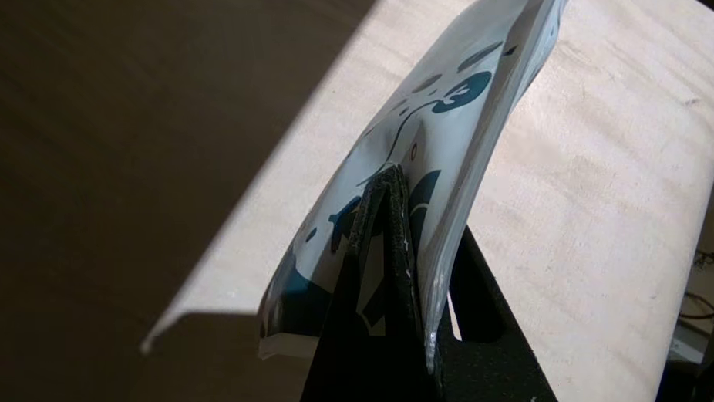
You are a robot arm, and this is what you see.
**camera to the table located at (601, 172) distance pls**
238 mm

**Depth to the spot at (128, 330), please.**
174 mm

**distance from camera to the spot at (72, 106)?**
193 mm

**Roughly how far is the table located at (601, 172) from the spot at (637, 178) in the actual scene?**
21 mm

**How do the spot at (181, 398) and the spot at (581, 18) compare, which is closer to the camera?**
The spot at (181, 398)

**Measure the spot at (664, 87) to the spot at (181, 398), straight line.**
274 mm

